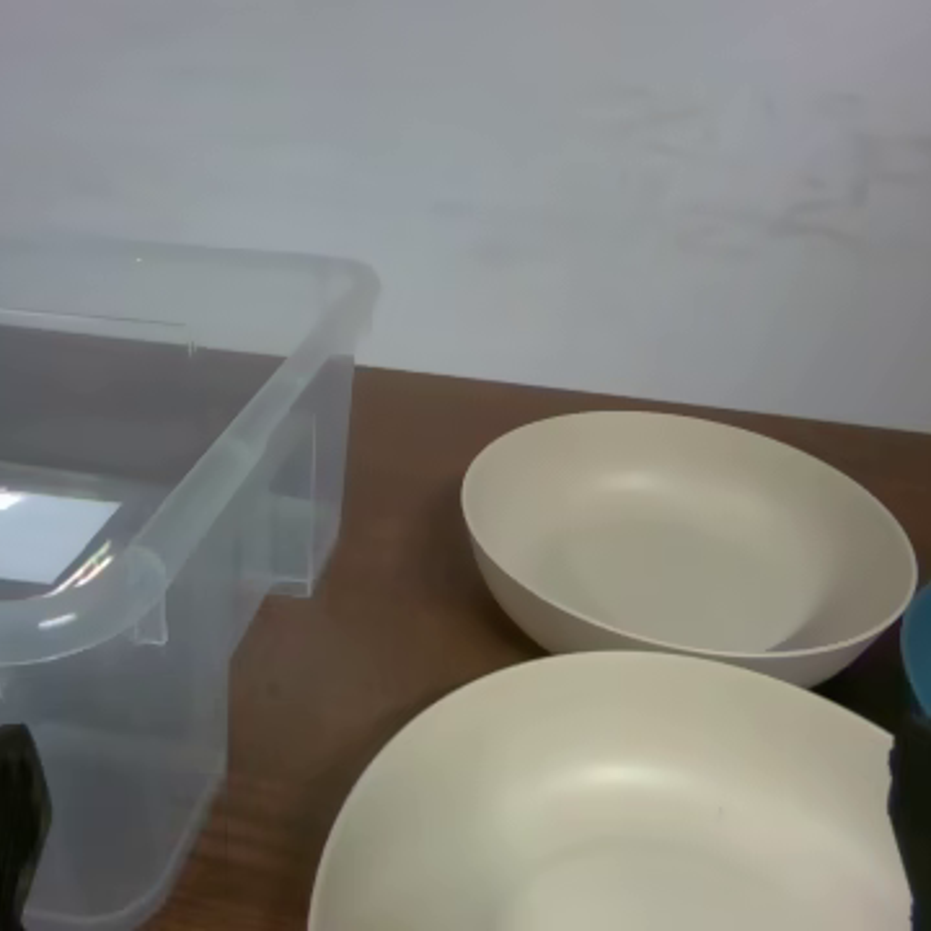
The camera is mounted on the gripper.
[INFO] distance, fingertips to the white bowl at (x=676, y=539): 374 mm.
